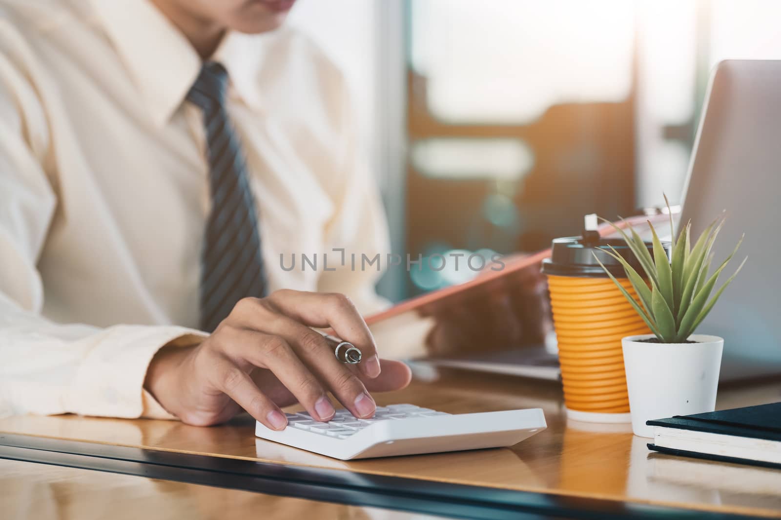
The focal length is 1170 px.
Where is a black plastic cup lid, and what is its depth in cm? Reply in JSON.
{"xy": [585, 261], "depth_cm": 74.3}
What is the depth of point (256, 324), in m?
0.742
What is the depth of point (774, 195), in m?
0.772
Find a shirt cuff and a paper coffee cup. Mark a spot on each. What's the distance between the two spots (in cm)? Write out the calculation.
Shirt cuff: pixel (123, 372), depth ~ 78.7 cm
Paper coffee cup: pixel (591, 323), depth ~ 74.9 cm
Offset in the image plane ~ 31.1 cm
Depth offset = 78.7 - 74.9 = 3.8 cm
Total distance = sqrt(offset in the image plane**2 + depth offset**2) = sqrt(31.1**2 + 3.8**2) = 31.3 cm
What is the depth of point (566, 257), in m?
0.752
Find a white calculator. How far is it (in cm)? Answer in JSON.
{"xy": [404, 430], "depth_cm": 63.2}
